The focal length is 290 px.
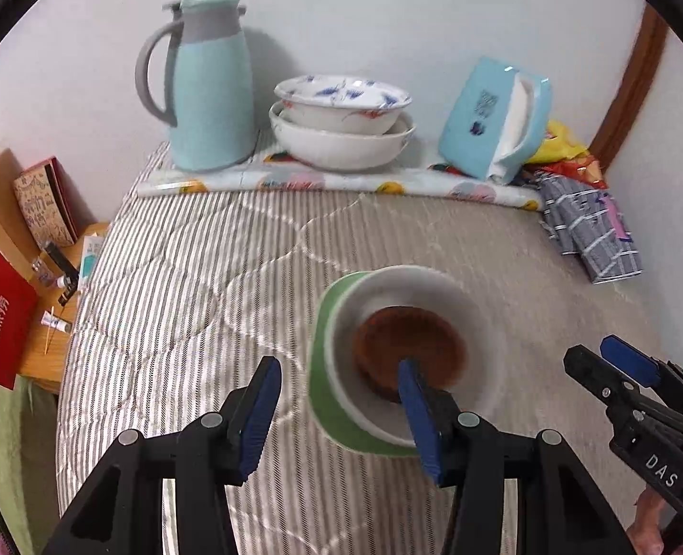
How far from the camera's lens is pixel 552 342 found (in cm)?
27.0

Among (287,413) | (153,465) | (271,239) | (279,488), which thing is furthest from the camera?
(271,239)

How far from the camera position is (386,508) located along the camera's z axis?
0.545 ft

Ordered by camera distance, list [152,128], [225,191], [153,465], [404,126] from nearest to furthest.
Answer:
[153,465] < [225,191] < [404,126] < [152,128]

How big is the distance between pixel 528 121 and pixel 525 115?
1.4cm

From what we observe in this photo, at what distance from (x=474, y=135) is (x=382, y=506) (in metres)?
0.466

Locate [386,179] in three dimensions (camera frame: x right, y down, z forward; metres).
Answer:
(0.057, -0.123, 0.353)

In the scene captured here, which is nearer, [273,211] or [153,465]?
[153,465]

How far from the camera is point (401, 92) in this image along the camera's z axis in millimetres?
355

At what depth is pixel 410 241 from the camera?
1.069 ft

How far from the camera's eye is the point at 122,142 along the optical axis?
15.68 inches

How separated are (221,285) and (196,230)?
85mm

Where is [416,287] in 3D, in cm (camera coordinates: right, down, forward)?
(5.4, 0.7, 20.7)

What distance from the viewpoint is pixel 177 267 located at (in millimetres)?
270

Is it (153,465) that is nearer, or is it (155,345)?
(153,465)

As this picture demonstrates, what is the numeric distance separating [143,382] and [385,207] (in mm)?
323

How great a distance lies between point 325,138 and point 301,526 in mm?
361

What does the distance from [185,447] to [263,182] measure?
1.041ft

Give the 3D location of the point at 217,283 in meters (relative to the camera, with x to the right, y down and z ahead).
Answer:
(-0.119, 0.005, 0.265)

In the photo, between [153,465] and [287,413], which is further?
[287,413]

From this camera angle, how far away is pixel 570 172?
0.414 m

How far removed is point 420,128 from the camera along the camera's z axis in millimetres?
488

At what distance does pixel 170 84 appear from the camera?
0.825 feet
